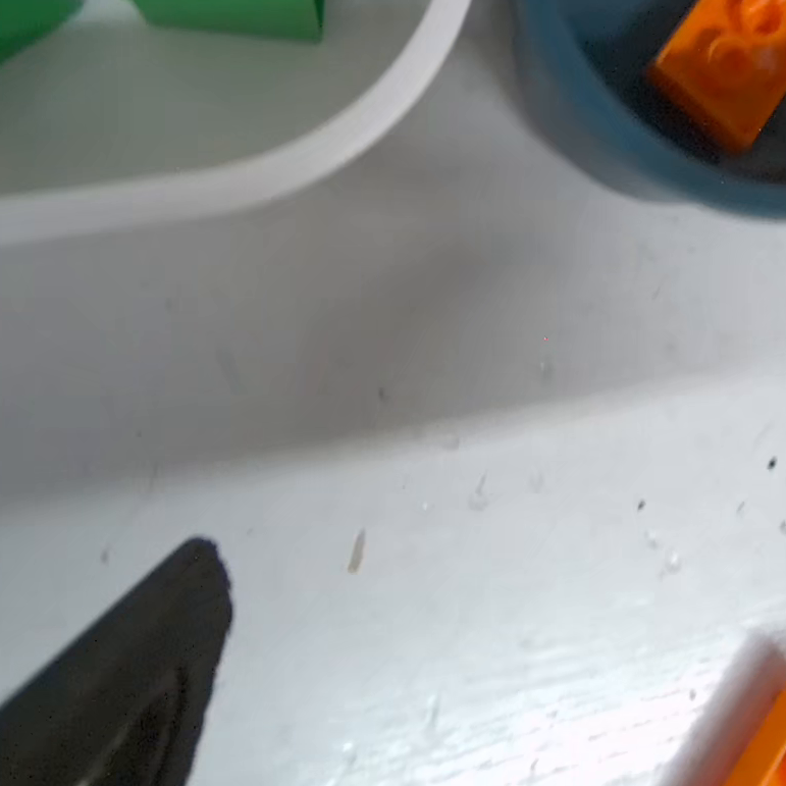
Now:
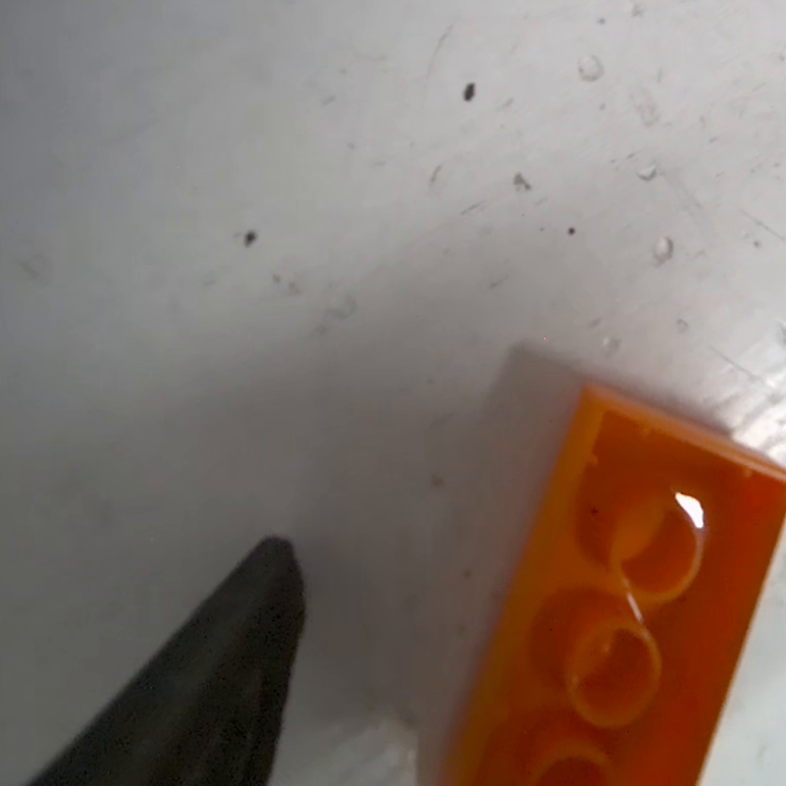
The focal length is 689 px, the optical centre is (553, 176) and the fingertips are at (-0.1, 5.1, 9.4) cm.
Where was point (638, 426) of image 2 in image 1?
out of view
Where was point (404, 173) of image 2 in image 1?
[728, 496]
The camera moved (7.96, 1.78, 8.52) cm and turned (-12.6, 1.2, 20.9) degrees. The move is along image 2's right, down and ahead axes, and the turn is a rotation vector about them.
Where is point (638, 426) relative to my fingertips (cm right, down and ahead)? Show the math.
Same point in image 1: out of view, so can't triangulate
Depth by eye: about 9.4 cm
Right of the camera: about 1.2 cm
Down from the camera: about 3.2 cm
From the fingertips = (right, down, depth) - fingertips = (1.2, 3.2, 9.4) - (-0.1, 5.1, 9.4) = (1.3, -1.9, 0.0) cm
Between the fingers? maybe
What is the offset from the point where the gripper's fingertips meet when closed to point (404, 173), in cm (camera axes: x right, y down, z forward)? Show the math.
Same point in image 1: (728, 496)
Lens distortion: small
Without the rotation = (728, 496) rotated by (12.6, -1.2, -20.9) degrees = (772, 255)
Parallax in x = 772 - 404 = 368 px
Pixels from centre = 772 - 553 = 219 px
Depth = (focal length * move right - pixels from centre * move ahead) / parallax = (689 * 7.96 - 219 * 8.52) / 368 = (5484.44 - 1865.88) / 368 = 3618.56 / 368 = 9.8 cm
Right of the camera = (x - centre x) * depth / focal length = (404 - 553) * 9.8 / 689 = -2.1 cm
Down from the camera = (y - centre y) * depth / focal length = (173 - 176) * 9.8 / 689 = 0.0 cm
From the fingertips = (right, down, depth) - fingertips = (-2.1, 0.0, 9.8) - (-0.1, 5.1, 9.4) = (-2.0, -5.1, 0.4) cm
Between the fingers? no
